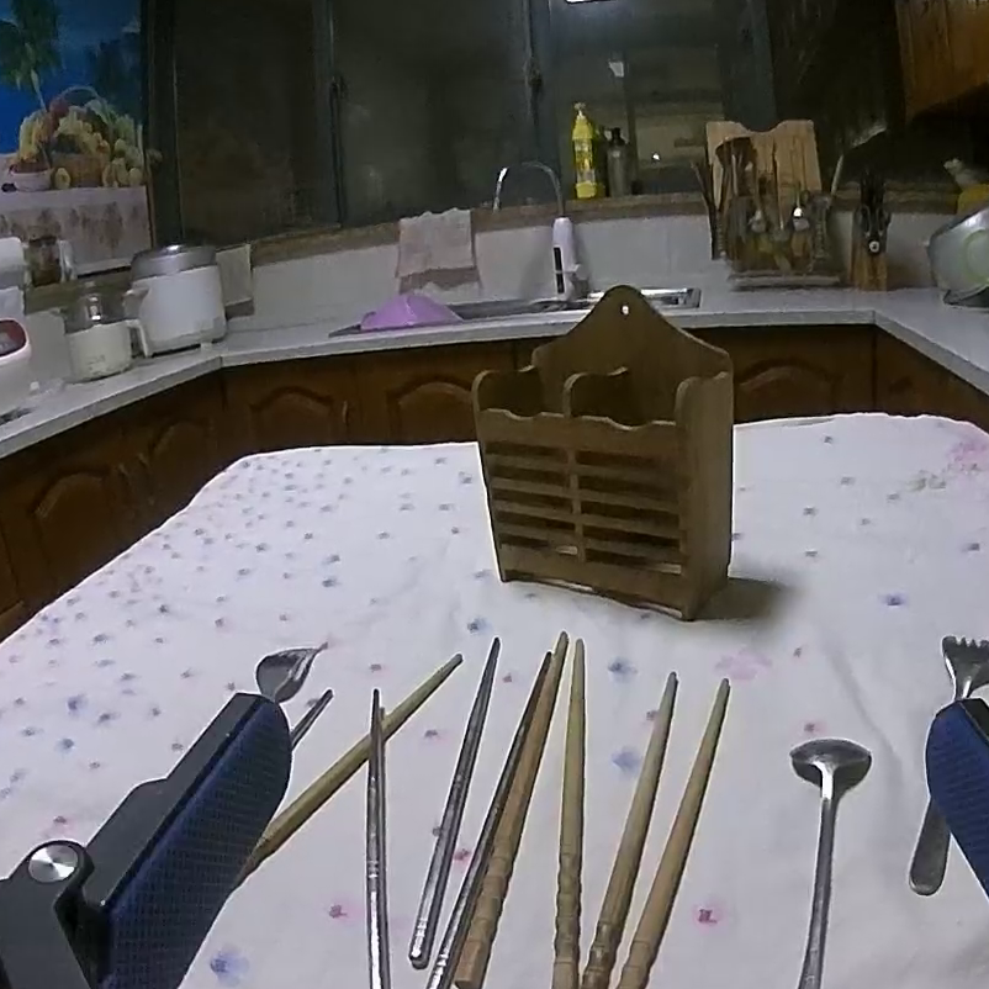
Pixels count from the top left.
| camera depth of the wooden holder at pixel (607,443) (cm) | 42.7 |
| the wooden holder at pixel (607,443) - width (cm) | 15.7 |
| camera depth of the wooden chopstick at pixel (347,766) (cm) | 31.9 |
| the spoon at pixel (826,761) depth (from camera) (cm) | 29.8 |
